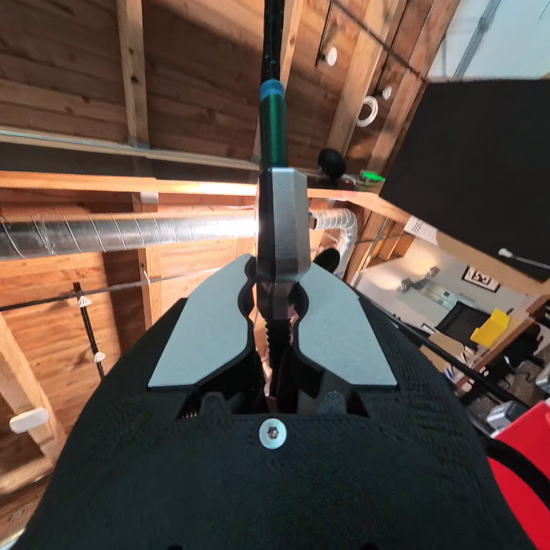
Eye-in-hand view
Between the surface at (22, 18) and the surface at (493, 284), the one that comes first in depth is the surface at (22, 18).
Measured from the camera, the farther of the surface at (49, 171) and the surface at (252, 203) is the surface at (252, 203).
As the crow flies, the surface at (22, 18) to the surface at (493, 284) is 4.11 meters.
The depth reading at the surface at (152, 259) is 2.26 meters.
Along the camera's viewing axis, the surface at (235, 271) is 0.11 meters out.
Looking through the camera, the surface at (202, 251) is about 3.00 meters away.
